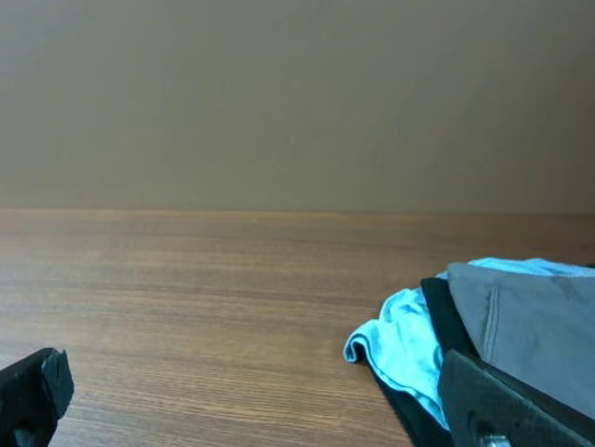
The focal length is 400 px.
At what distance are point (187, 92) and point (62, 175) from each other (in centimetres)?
27.0

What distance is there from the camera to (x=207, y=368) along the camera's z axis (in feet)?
1.122

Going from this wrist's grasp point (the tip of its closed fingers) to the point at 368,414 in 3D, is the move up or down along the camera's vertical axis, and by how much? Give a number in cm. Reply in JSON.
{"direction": "down", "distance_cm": 10.6}

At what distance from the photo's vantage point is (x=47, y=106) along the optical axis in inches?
22.90

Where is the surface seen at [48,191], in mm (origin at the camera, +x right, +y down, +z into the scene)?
(-428, -55, 649)

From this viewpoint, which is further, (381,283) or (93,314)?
(381,283)

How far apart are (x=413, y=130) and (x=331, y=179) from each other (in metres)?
0.129

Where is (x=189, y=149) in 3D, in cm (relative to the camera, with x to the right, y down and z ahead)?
(-16.6, -11.2, 59.8)

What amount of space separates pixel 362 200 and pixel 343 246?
0.360 feet

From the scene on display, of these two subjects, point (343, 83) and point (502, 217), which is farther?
point (502, 217)

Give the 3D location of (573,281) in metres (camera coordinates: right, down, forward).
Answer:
(0.262, 0.055, 0.412)

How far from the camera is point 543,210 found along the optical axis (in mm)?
603

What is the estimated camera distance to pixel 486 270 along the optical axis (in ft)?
1.418

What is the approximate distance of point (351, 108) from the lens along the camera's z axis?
55.6 cm

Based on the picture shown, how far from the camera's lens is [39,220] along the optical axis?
0.624 metres

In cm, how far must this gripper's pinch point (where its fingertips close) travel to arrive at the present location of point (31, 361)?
4.8

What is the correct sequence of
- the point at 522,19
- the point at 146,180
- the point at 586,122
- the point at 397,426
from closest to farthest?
the point at 397,426 → the point at 522,19 → the point at 586,122 → the point at 146,180

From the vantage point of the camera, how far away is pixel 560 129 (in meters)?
0.551

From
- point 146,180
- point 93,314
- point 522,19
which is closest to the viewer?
point 93,314

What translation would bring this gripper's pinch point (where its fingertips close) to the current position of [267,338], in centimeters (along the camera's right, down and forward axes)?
(-1.9, 7.3, 28.3)

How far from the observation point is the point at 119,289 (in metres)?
0.445

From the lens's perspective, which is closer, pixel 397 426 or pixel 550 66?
pixel 397 426

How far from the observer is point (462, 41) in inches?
20.08

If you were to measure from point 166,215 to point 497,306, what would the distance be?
47.2 centimetres

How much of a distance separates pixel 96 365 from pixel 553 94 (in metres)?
0.604

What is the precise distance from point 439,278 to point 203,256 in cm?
28.0

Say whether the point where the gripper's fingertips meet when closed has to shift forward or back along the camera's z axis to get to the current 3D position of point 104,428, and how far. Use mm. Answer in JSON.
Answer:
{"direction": "forward", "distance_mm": 191}
